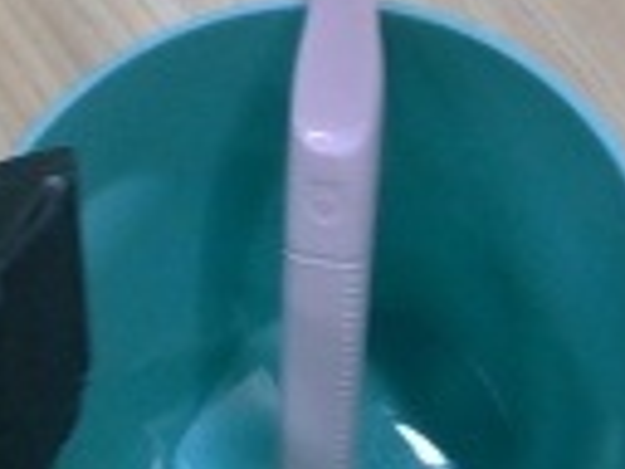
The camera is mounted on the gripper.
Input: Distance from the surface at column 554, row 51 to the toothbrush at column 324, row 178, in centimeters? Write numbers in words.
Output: thirteen centimetres
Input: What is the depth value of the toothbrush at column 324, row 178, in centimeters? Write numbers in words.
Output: fourteen centimetres
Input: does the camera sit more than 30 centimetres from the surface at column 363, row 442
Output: no
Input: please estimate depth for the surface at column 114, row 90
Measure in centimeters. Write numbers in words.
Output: fifteen centimetres
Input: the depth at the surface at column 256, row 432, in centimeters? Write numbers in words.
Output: twenty-one centimetres
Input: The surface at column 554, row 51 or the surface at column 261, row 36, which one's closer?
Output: the surface at column 261, row 36
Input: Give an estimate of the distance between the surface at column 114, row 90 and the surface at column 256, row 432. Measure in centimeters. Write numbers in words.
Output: nine centimetres
